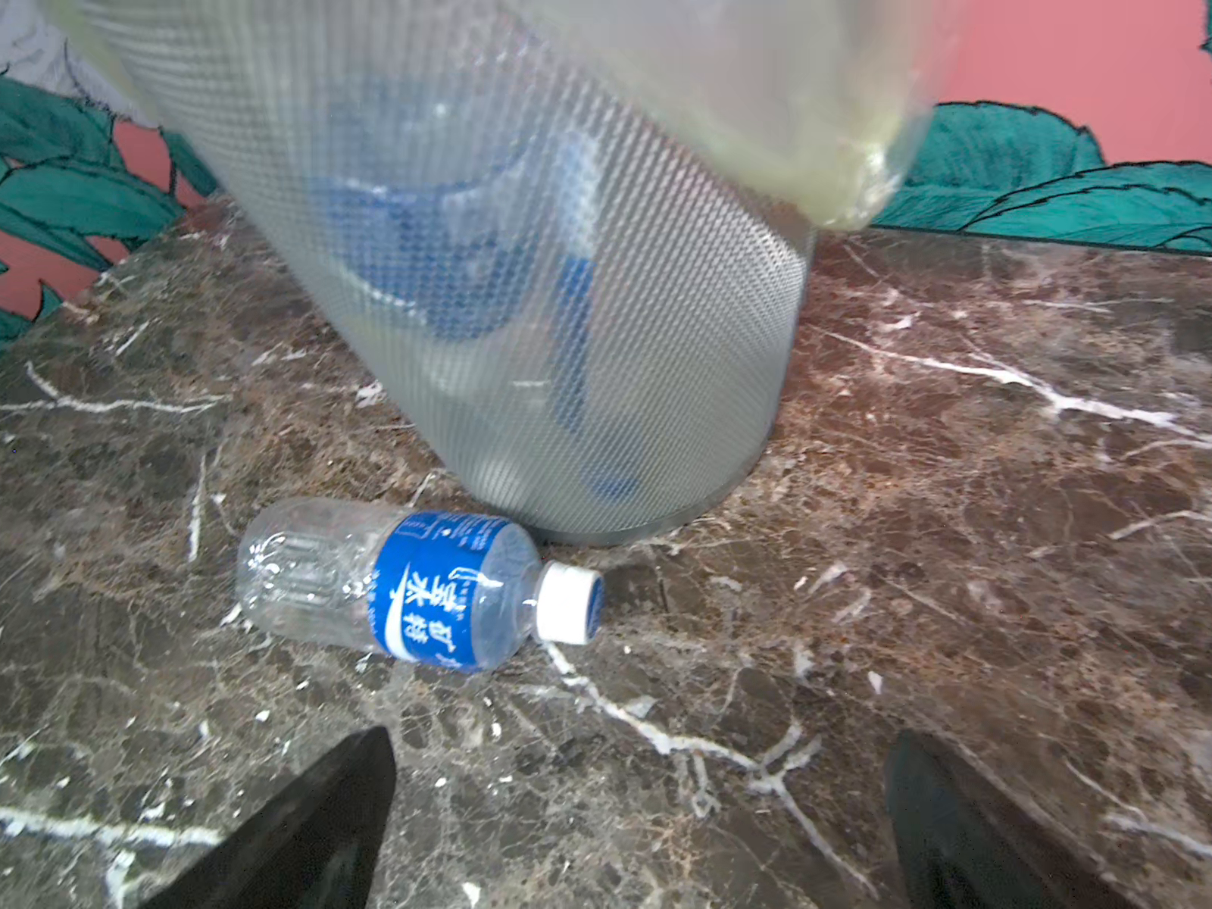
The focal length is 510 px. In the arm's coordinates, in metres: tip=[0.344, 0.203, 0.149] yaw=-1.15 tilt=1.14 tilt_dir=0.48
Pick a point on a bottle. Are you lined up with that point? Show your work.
Bottle: pixel (418, 582)
Going straight down, the gripper lands at: (676, 836)
Offset right in the image ≈ -0.095 m
Offset up in the image ≈ 0.076 m
Image right, in the arm's axes = (cos(yaw), sin(yaw)) = (cos(-1.15), sin(-1.15)) = (0.408, -0.913)
Image up, in the arm's axes = (-sin(yaw), cos(yaw)) = (0.913, 0.408)
Move = offset right × image right + offset up × image up = -0.095 × (0.408, -0.913) + 0.076 × (0.913, 0.408) = (0.031, 0.118) m
Target = tip + move = (0.344, 0.203) + (0.031, 0.118) = (0.375, 0.321) m
Distance to move = √(0.031² + 0.118²) = 0.122 m
Lined up (within 0.02 m)? 0.122 ≥ 0.02, so no
